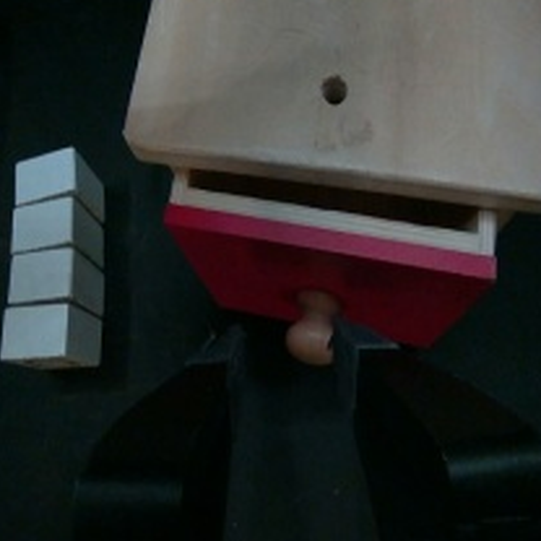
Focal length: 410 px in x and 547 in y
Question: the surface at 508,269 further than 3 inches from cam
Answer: Yep

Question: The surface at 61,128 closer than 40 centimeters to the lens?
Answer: Yep

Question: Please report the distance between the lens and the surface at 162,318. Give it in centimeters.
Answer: 22.2

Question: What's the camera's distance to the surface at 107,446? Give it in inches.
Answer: 3.1

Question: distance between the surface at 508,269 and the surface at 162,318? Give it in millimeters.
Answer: 181

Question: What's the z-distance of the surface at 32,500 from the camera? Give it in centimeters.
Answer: 20.5

